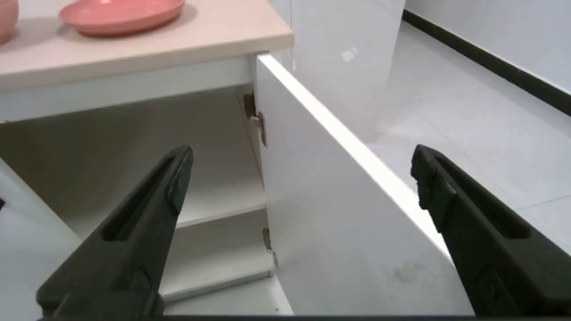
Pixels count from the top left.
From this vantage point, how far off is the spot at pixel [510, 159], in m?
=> 1.162
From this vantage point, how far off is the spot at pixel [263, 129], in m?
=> 0.432
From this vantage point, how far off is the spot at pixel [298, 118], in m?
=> 0.301
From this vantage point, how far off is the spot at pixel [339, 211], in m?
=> 0.286
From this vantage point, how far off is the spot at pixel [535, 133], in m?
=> 1.255
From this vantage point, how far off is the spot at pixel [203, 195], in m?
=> 0.629
